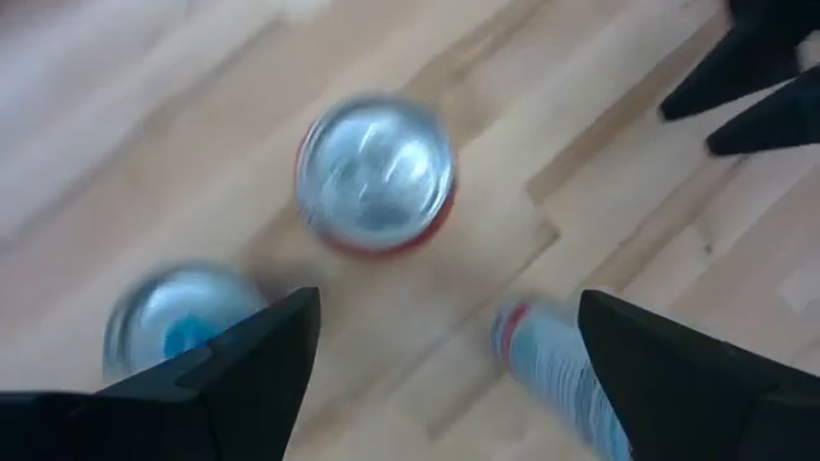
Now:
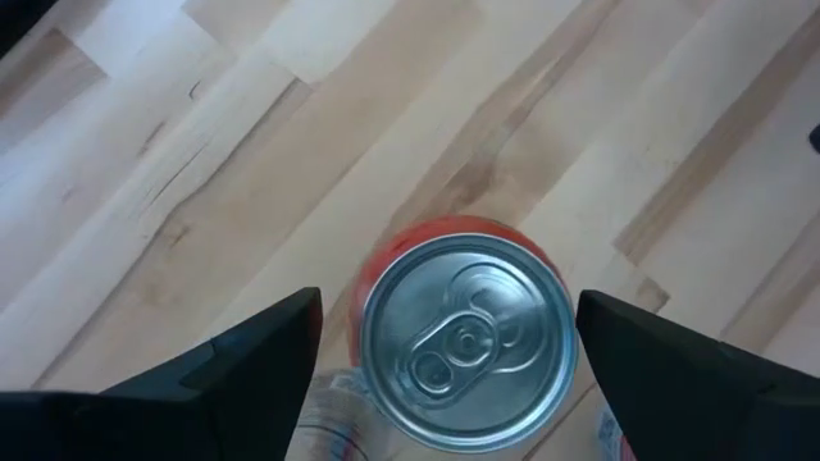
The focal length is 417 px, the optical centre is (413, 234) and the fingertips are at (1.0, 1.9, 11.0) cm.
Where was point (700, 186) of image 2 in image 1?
[595, 152]
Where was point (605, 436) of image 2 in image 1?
[492, 334]
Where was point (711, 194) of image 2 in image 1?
[603, 159]
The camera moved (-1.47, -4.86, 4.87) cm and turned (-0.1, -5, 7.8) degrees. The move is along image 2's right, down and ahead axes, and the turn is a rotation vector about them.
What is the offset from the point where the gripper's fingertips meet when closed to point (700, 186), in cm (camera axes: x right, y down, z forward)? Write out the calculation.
Same point in image 1: (595, 152)
Lens distortion: small
Without the rotation = (595, 152) rotated by (0.1, 5, -7.8) degrees = (626, 120)
Shift in x = 626 - 700 = -74 px
Pixels from centre = 626 - 413 = 213 px
Depth = (focal length × move right - pixels from centre × move ahead) / shift = (417 × (-1.47) - 213 × 4.87) / (-74) = (-612.99 - 1037.31) / (-74) = -1650.3 / (-74) = 22.3 cm
Right of the camera ≈ 15.5 cm
Down from the camera ≈ -2.6 cm
Offset = (right, down, depth) - fingertips = (15.5, -2.6, 22.3) - (1.0, 1.9, 11.0) = (14.5, -4.5, 11.3) cm
If I closed now, would that point be between the fingertips? no
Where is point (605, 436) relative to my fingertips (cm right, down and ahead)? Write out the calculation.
Same point in image 1: (492, 334)
Lens distortion: small
Without the rotation = (492, 334) rotated by (0.1, 5, -7.8) degrees = (543, 321)
Shift in y = 321 - 436 = -115 px
Pixels from centre = 321 - 234 = 87 px
Depth = (focal length × move down - pixels from centre × move ahead) / shift = (417 × (-4.86) - 87 × 4.87) / (-115) = (-2026.62 - 423.69) / (-115) = -2450.31 / (-115) = 21.3 cm
Right of the camera = (x - centre x) × depth / focal length = (605 - 413) × 21.3 / 417 = 9.8 cm
Down from the camera = (y - centre y) × depth / focal length = (436 - 234) × 21.3 / 417 = 10.3 cm
Offset = (right, down, depth) - fingertips = (9.8, 10.3, 21.3) - (1.0, 1.9, 11.0) = (8.8, 8.4, 10.3) cm
If I closed now, would that point be between the fingertips? no
